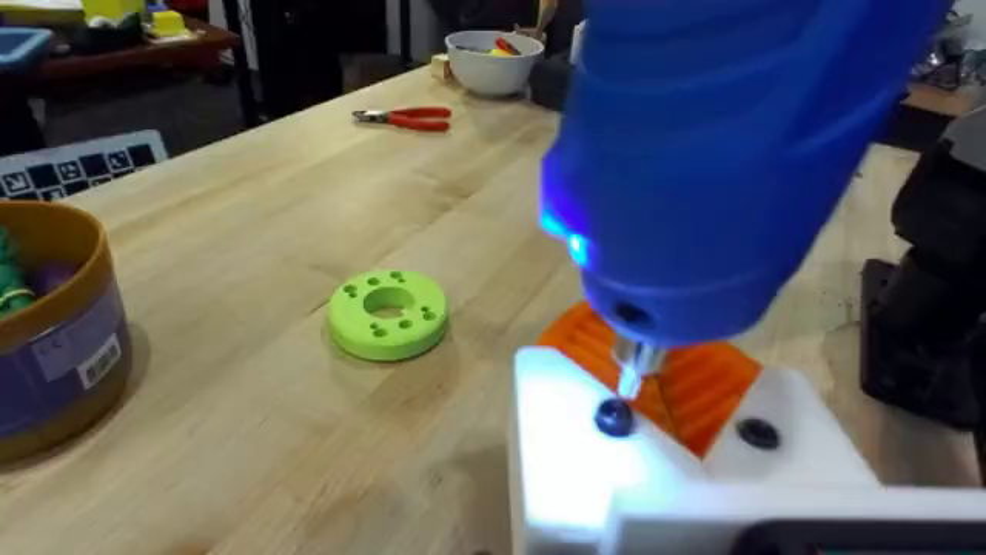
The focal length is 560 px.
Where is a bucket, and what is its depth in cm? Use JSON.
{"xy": [45, 333], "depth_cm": 28.3}
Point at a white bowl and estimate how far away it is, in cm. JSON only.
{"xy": [493, 62], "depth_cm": 81.2}
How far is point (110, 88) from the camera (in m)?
3.335
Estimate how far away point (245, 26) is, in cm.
239.8
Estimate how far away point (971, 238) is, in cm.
36.3
